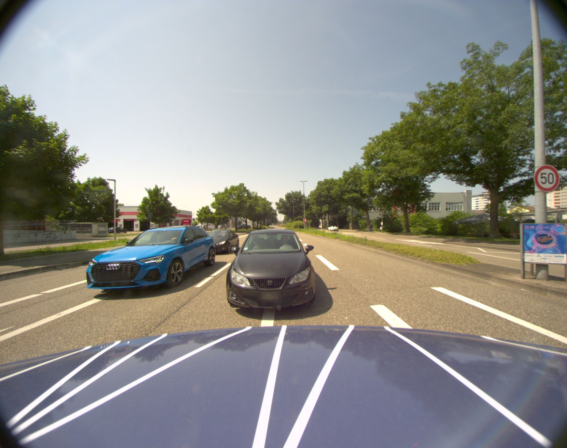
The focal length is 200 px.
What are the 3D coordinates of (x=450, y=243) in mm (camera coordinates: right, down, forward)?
(13758, 1413, 16481)

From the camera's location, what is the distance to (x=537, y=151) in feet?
39.1

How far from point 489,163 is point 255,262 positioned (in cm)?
2050

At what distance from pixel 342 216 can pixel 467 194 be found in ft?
155

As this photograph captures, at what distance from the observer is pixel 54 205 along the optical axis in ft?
35.4

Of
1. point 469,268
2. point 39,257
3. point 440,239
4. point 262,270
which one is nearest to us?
point 262,270

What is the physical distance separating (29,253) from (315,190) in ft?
197

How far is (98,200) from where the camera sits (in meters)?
29.9

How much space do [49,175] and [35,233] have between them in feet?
49.9

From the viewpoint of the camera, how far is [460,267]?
20.2 ft

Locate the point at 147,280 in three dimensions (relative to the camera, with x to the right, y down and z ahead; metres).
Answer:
(-3.03, 1.19, 4.40)

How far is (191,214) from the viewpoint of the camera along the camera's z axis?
252 feet

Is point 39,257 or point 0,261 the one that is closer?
point 0,261

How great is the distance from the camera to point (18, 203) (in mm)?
9461

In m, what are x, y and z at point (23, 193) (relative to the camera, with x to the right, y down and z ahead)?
(-12.30, -1.57, 9.40)

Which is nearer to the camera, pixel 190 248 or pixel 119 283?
pixel 119 283

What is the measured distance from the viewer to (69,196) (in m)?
11.5

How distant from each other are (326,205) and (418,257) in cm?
5302

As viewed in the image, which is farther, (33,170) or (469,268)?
(33,170)

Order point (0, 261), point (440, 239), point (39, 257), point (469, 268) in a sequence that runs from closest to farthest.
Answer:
point (469, 268) → point (0, 261) → point (39, 257) → point (440, 239)

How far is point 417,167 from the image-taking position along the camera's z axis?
743 inches

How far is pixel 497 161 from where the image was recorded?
14.5 metres

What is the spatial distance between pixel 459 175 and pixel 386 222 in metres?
24.0
